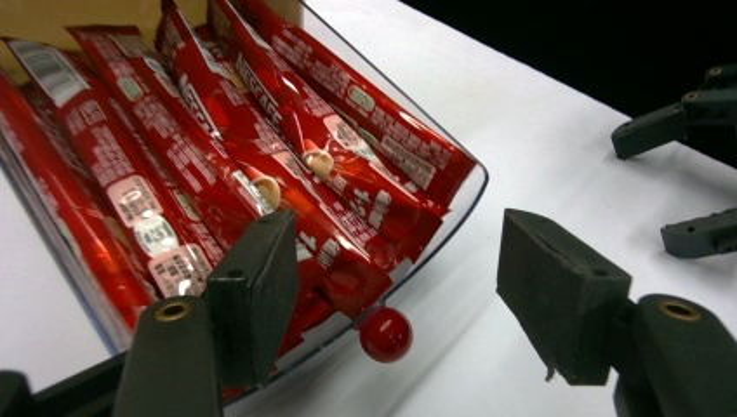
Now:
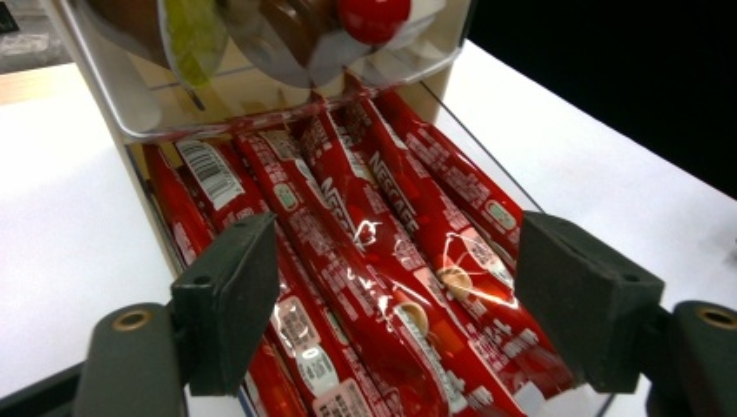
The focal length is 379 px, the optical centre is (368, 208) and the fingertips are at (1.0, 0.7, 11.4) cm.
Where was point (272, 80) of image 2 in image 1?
out of view
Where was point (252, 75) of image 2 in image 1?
out of view
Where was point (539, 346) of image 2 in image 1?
[395, 207]
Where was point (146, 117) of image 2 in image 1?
out of view
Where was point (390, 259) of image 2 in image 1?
[247, 144]
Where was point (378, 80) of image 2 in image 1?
out of view
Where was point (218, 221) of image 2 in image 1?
[59, 116]
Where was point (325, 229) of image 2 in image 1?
[170, 113]
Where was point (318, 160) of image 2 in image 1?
[173, 60]
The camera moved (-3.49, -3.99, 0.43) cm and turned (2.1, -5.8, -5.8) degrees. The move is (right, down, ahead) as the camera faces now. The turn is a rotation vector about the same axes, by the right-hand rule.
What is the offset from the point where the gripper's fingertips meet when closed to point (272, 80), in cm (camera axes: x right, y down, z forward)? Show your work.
Match in image 1: out of view, so can't triangulate
Estimated depth ≈ 10.7 cm
Right of the camera = (x - centre x) · depth / focal length = (272 - 368) · 10.7 / 379 = -2.7 cm
Down from the camera = (y - centre y) · depth / focal length = (80 - 208) · 10.7 / 379 = -3.6 cm
From the fingertips = (right, down, depth) - fingertips = (-2.7, -3.6, 10.7) - (1.0, 0.7, 11.4) = (-3.7, -4.3, -0.7) cm
Is that point where the fingertips would close? no
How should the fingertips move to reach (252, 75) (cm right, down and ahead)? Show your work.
Match in image 1: out of view, so can't triangulate
Estimated depth ≈ 10.4 cm
Right of the camera = (x - centre x) · depth / focal length = (252 - 368) · 10.4 / 379 = -3.2 cm
Down from the camera = (y - centre y) · depth / focal length = (75 - 208) · 10.4 / 379 = -3.6 cm
From the fingertips = (right, down, depth) - fingertips = (-3.2, -3.6, 10.4) - (1.0, 0.7, 11.4) = (-4.2, -4.3, -1.0) cm
Is that point where the fingertips would close? no
